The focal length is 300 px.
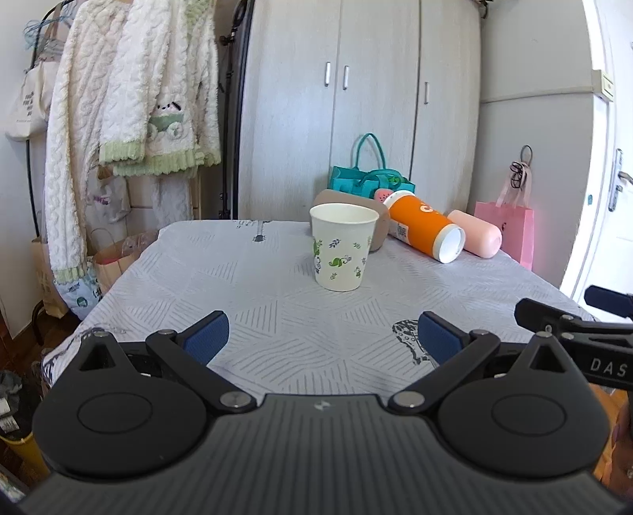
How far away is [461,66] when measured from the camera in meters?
1.043

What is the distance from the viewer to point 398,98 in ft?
3.445

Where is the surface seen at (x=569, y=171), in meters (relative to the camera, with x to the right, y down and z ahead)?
(0.813, -0.246, 0.682)

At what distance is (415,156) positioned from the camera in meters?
1.147

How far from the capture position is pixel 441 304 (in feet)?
0.953

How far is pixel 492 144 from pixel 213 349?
1.379 meters

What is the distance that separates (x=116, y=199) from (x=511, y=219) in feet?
5.106

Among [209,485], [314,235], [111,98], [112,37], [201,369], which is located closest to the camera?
[209,485]

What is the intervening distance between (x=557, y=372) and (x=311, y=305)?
22.5 cm

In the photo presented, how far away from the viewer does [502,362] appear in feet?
0.263

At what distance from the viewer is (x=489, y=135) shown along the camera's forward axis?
1.119 meters

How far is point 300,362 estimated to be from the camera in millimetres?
194

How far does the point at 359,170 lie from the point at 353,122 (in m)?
0.189

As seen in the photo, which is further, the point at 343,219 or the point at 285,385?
the point at 343,219

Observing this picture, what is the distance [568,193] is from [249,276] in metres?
0.983

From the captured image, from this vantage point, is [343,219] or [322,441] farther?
[343,219]

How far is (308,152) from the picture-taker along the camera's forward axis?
41.64 inches

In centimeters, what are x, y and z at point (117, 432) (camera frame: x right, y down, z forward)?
(-4.2, 3.8, 4.1)

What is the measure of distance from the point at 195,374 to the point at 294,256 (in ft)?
1.006

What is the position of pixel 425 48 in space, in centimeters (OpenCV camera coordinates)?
(44.8, -83.8, 98.9)

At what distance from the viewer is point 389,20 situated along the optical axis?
3.016 feet

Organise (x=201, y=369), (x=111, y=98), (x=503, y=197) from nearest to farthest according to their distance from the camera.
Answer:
(x=201, y=369)
(x=111, y=98)
(x=503, y=197)

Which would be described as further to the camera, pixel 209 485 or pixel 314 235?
pixel 314 235
